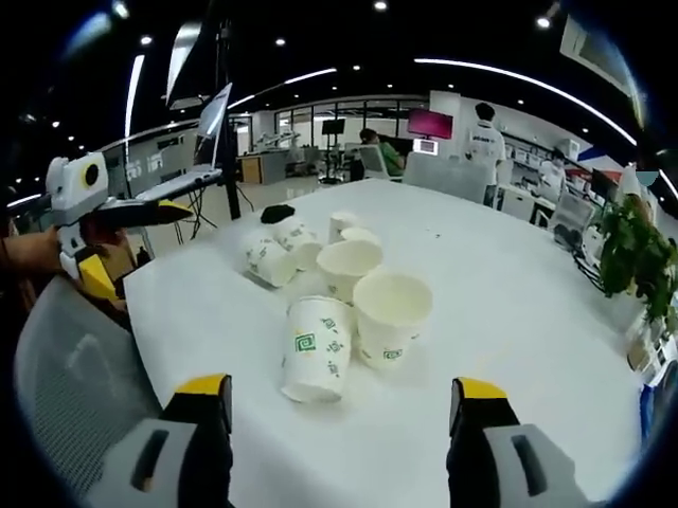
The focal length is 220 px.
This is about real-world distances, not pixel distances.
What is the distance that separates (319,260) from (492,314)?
0.890ft

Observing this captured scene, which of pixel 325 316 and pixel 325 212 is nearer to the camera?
pixel 325 316

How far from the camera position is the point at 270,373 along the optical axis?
0.21m

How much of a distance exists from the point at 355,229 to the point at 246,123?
6.19 m

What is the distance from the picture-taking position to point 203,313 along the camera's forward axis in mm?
277

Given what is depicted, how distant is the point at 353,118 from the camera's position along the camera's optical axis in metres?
4.63

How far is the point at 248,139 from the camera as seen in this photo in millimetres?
4696

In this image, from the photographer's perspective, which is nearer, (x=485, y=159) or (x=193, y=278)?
(x=193, y=278)

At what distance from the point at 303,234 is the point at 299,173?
508.8 cm

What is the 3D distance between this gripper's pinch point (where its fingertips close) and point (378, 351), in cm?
7.4

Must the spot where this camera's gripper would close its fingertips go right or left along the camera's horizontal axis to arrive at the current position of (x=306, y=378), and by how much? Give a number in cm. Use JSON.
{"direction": "left", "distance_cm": 3.7}

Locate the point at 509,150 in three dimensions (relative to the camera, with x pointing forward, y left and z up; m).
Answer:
(3.019, -3.400, 2.446)

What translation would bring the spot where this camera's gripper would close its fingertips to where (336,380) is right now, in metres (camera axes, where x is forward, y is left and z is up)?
(0.036, 0.014, -0.031)

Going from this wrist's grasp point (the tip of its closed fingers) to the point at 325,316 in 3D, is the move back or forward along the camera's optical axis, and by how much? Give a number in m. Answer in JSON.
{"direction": "forward", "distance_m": 0.067}

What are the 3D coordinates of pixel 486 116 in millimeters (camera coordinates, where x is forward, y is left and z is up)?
(1464, -1476, 1565)

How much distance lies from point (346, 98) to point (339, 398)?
612.1 centimetres

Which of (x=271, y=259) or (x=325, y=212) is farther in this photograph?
(x=325, y=212)

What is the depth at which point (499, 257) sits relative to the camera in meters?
0.44

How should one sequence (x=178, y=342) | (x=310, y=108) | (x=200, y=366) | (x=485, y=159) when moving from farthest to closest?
(x=310, y=108) > (x=485, y=159) > (x=178, y=342) > (x=200, y=366)

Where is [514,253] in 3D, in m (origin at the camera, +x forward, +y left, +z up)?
(0.468, -0.471, 0.050)

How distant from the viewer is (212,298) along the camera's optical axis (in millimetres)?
305

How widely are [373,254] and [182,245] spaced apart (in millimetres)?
496

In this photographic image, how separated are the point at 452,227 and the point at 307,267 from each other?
451 millimetres

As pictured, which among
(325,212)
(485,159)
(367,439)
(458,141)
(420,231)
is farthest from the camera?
(458,141)

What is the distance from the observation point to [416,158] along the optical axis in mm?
1014

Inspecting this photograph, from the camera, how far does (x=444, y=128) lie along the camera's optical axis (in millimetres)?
2246

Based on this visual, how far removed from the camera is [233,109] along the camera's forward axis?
166.11 inches
